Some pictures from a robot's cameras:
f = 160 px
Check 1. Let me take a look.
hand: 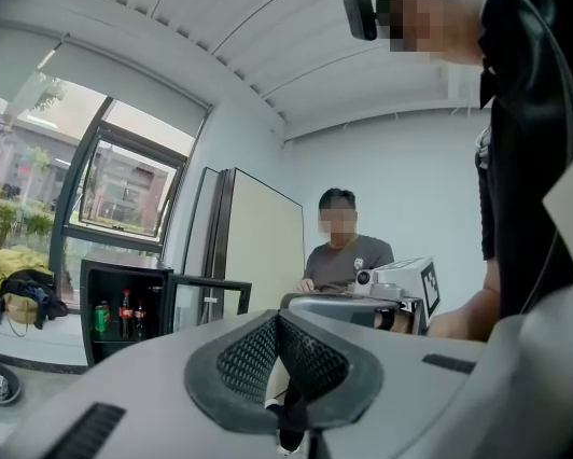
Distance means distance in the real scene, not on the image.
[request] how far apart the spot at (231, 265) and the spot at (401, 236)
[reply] 130.4 centimetres
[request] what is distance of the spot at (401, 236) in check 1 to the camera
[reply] 118.2 centimetres
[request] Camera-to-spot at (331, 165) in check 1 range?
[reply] 164.3 centimetres
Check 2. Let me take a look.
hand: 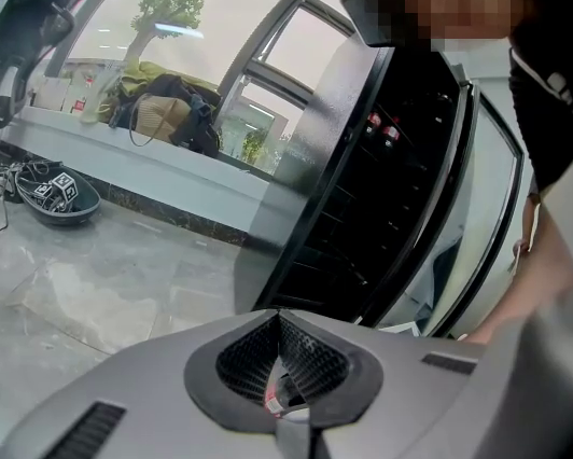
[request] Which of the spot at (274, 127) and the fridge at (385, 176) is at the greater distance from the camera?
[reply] the spot at (274, 127)
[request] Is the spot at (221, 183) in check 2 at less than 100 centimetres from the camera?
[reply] yes
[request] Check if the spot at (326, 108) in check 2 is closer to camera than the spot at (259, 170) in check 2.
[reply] yes
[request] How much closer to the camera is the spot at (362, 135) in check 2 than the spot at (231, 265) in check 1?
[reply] 46.5 centimetres
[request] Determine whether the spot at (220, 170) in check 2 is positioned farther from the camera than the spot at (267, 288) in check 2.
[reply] yes
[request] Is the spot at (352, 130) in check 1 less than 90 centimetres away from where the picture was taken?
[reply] no
